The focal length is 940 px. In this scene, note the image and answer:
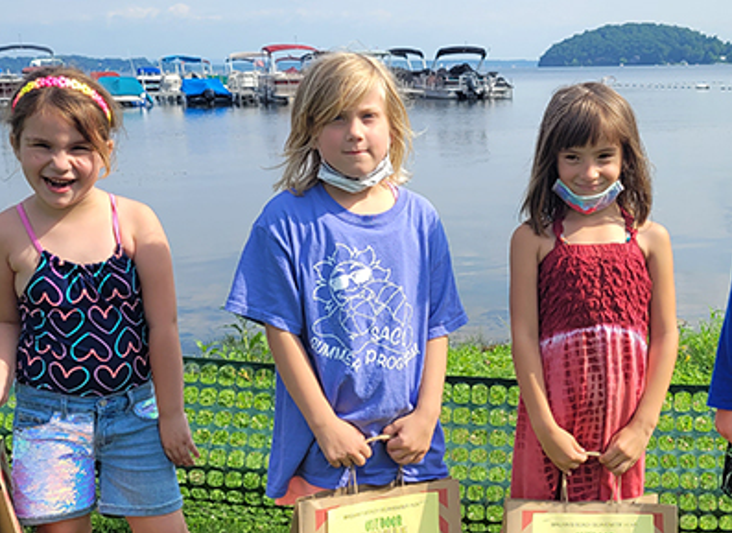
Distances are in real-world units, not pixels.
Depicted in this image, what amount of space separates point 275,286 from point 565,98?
101 centimetres

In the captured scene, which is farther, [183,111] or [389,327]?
[183,111]

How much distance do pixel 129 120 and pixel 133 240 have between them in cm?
4581

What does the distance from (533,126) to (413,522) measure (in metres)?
36.2

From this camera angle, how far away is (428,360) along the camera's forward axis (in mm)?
2721

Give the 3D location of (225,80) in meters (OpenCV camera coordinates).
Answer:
(-9.64, -12.81, 66.84)

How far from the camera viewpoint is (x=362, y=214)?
2697 millimetres

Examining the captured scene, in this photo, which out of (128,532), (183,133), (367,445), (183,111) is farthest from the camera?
(183,111)

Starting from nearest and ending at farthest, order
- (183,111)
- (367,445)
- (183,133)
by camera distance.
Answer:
(367,445) < (183,133) < (183,111)

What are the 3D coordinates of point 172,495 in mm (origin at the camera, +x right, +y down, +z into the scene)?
(-595, 704, 2880)

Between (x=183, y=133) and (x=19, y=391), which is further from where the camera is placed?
(x=183, y=133)

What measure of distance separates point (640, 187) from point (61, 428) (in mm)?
1842

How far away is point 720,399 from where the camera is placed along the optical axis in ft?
9.79

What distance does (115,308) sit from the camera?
2769mm

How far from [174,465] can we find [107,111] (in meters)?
1.08

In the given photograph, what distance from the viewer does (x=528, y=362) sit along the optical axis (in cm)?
271

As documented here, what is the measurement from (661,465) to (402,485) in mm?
2024

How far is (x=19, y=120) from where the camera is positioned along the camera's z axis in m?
2.78

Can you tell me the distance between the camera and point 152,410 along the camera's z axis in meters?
2.84

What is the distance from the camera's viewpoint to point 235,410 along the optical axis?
14.0 feet

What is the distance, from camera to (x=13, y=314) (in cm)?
280

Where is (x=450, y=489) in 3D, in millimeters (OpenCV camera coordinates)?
(246, 646, 2672)

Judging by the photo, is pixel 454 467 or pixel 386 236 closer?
pixel 386 236
